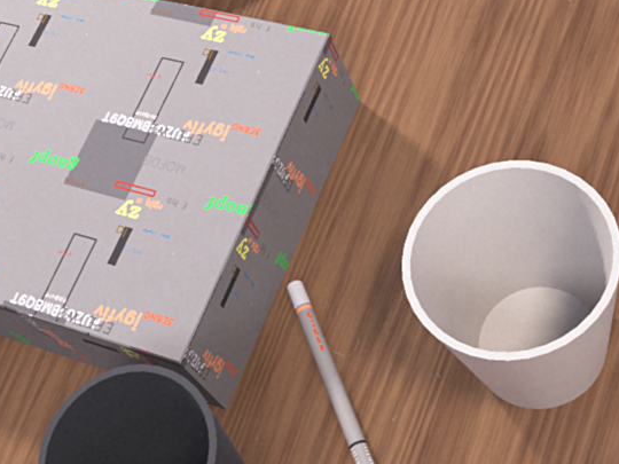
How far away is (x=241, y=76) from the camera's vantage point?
0.635m

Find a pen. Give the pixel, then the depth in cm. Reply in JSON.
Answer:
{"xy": [343, 407], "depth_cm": 60.6}

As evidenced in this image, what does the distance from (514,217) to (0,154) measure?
0.253 m

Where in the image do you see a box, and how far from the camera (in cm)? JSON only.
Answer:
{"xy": [109, 173], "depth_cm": 63.1}

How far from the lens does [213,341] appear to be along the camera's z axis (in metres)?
0.601

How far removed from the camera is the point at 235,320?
2.019 feet

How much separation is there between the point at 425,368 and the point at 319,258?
80mm

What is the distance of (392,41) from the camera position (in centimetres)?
69.7

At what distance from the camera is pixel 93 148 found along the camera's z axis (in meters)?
0.640

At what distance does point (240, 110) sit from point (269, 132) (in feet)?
0.067

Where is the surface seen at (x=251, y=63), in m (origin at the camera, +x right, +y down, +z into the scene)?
(-0.027, -0.079, 0.637)

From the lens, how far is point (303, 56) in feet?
2.069

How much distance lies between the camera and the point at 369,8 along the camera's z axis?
71.0cm

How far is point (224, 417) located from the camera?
0.629 metres

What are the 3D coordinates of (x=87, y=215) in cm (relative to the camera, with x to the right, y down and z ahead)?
(-10.2, -0.7, 62.4)

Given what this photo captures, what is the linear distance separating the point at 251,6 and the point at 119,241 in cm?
18.2
